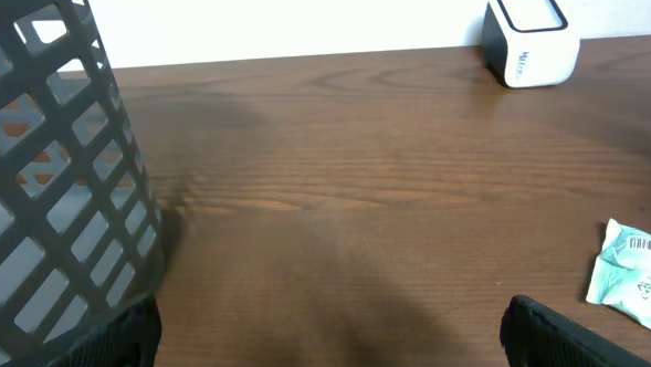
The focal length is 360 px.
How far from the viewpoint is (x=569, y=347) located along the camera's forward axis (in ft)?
0.22

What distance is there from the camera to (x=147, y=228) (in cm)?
23.8

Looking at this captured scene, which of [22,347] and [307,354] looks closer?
[22,347]

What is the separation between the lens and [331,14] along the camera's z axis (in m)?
0.53

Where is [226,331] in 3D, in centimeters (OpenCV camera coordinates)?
(-6.7, 9.9, 23.8)

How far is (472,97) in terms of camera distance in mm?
440

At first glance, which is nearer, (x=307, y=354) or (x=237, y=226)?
(x=307, y=354)

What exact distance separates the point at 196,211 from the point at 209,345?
0.422 feet

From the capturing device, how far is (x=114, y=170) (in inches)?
7.89

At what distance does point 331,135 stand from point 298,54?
231 millimetres

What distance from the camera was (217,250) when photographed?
11.40 inches

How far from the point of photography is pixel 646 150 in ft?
1.14

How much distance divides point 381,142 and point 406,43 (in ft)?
0.83

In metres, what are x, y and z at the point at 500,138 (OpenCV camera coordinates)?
(0.184, -0.047, 0.376)

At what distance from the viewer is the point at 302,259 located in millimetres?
278

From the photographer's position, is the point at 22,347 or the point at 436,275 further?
the point at 436,275

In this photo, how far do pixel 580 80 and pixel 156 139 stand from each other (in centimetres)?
53.2

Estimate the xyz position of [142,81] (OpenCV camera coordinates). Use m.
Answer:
(-0.274, -0.152, 0.536)

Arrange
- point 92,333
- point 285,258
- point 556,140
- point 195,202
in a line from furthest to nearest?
point 556,140
point 195,202
point 285,258
point 92,333

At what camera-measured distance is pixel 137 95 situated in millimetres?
503

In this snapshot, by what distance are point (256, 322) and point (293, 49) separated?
44.3 centimetres

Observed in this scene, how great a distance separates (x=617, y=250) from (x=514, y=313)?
23.3 centimetres

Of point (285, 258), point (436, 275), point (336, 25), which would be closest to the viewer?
point (436, 275)
